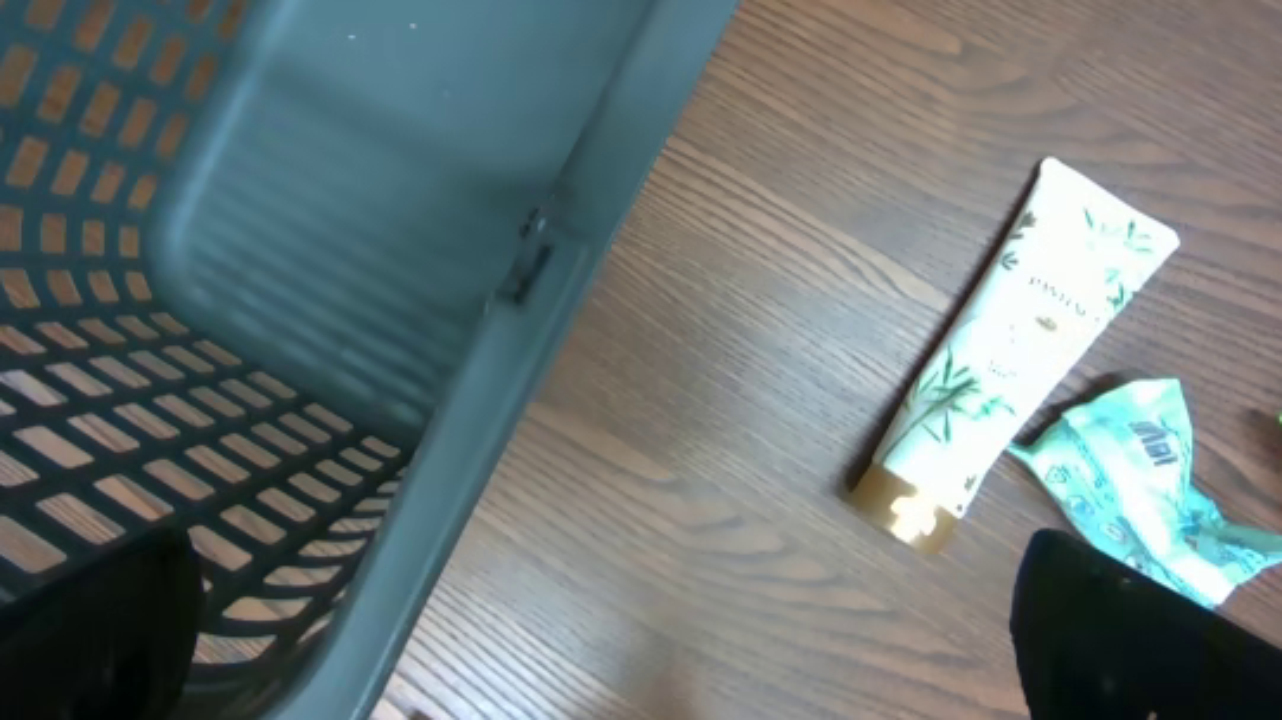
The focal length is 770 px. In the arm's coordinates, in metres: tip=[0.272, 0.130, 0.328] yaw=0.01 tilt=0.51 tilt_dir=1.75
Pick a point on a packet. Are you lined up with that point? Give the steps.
Packet: pixel (1110, 460)
Where the gripper would land: (651, 391)
Gap right in the image: about 0.226 m
Gap up in the image: about -0.029 m
Image right, in the arm's axes = (cos(yaw), sin(yaw)) = (cos(0.01), sin(0.01)) = (1.000, 0.010)
Image up, in the arm's axes = (-sin(yaw), cos(yaw)) = (-0.010, 1.000)
Move = gap right * image right + gap up * image up = 0.226 * (1.000, 0.010) + (-0.029) * (-0.010, 1.000) = (0.226, -0.027) m
New position = tip + move = (0.272, 0.130) + (0.226, -0.027) = (0.498, 0.103) m
Length of the move = sqrt(0.226^2 + (-0.027)^2) = 0.228 m
Lined up (within 0.02 m)? 0.228 >= 0.02, so no
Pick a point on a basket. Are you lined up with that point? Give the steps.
Basket: pixel (257, 107)
Where the gripper would land: (651, 391)
Gap right in the image: about -0.238 m
Gap up in the image: about 0.168 m
Image right, in the arm's axes = (cos(yaw), sin(yaw)) = (cos(0.01), sin(0.01)) = (1.000, 0.010)
Image up, in the arm's axes = (-sin(yaw), cos(yaw)) = (-0.010, 1.000)
Move = gap right * image right + gap up * image up = -0.238 * (1.000, 0.010) + 0.168 * (-0.010, 1.000) = (-0.240, 0.166) m
New position = tip + move = (0.272, 0.130) + (-0.240, 0.166) = (0.032, 0.296) m
Length of the move = sqrt((-0.240)^2 + 0.166^2) = 0.292 m
Lined up (within 0.02 m)? 0.292 >= 0.02, so no
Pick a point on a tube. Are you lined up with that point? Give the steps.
Tube: pixel (1084, 249)
Where the gripper would land: (651, 391)
Gap right in the image: about 0.221 m
Gap up in the image: about 0.076 m
Image right, in the arm's axes = (cos(yaw), sin(yaw)) = (cos(0.01), sin(0.01)) = (1.000, 0.010)
Image up, in the arm's axes = (-sin(yaw), cos(yaw)) = (-0.010, 1.000)
Move = gap right * image right + gap up * image up = 0.221 * (1.000, 0.010) + 0.076 * (-0.010, 1.000) = (0.220, 0.078) m
New position = tip + move = (0.272, 0.130) + (0.220, 0.078) = (0.492, 0.208) m
Length of the move = sqrt(0.220^2 + 0.078^2) = 0.233 m
Lined up (within 0.02 m)? 0.233 >= 0.02, so no
